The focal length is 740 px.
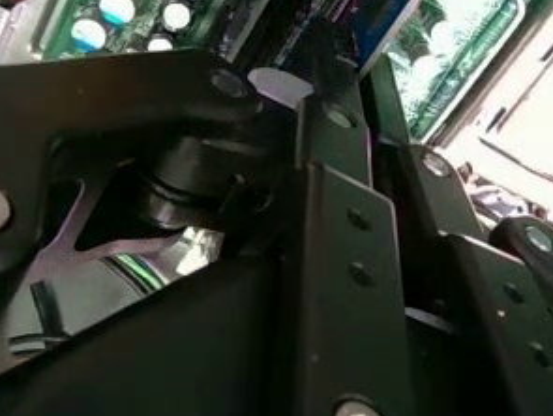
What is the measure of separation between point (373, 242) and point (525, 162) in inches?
4.23

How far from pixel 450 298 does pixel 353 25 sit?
80 millimetres

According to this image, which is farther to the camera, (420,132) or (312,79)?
(420,132)

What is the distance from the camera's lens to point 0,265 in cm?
7.0

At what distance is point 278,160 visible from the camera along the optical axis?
4.41 inches

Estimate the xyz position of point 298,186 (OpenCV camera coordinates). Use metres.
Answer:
(0.003, -0.003, 0.099)

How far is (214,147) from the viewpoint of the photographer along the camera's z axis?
0.346 feet

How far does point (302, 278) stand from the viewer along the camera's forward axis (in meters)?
0.08

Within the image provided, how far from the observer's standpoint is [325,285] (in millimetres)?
81

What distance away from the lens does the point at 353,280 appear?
8.4 cm

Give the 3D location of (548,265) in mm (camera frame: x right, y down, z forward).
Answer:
(41, 8, 113)

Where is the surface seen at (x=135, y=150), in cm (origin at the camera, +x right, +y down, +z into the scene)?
(-1.9, -0.8, 10.0)

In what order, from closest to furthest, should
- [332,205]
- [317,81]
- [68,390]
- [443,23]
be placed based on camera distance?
[68,390] < [332,205] < [317,81] < [443,23]

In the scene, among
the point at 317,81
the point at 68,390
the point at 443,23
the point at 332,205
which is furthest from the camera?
the point at 443,23

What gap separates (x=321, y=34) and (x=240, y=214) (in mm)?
53

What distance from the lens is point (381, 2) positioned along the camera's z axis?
15.1 cm

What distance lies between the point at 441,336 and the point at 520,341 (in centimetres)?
1.0

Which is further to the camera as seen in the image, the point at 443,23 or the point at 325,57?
the point at 443,23

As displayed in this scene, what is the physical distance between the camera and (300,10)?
162 mm

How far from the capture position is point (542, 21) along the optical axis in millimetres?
165

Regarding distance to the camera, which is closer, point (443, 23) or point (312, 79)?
point (312, 79)

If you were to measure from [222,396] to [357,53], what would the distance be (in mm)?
94
